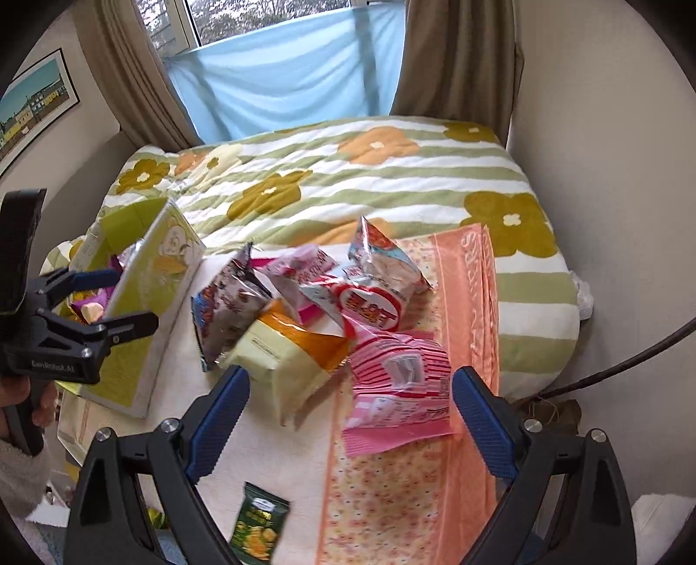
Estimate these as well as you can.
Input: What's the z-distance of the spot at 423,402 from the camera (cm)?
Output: It's roughly 18.0 cm from the lens.
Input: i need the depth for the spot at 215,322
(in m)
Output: Roughly 0.259 m.
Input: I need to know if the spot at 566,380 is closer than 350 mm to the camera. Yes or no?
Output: No
